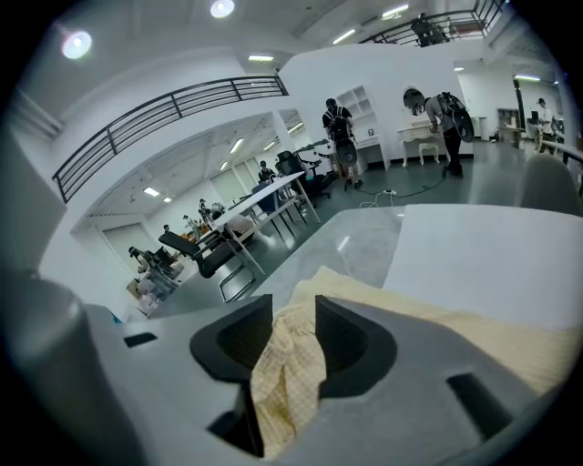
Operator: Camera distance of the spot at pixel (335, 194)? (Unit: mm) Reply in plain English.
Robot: The spot at pixel (335, 194) lies at roughly 2504 mm from the camera.
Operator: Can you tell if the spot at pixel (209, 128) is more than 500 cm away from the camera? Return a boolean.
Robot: false
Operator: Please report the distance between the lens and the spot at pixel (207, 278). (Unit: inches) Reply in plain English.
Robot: In camera coordinates, the spot at pixel (207, 278) has a depth of 45.9 in.
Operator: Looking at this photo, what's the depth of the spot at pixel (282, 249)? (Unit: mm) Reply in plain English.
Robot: The camera is separated from the spot at pixel (282, 249) by 1758 mm.
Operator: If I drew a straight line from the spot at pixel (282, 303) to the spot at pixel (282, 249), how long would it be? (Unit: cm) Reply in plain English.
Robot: A straight line from the spot at pixel (282, 303) to the spot at pixel (282, 249) would be 153.7 cm long.
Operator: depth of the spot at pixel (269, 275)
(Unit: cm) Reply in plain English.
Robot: The spot at pixel (269, 275) appears at a camera distance of 144.5 cm.
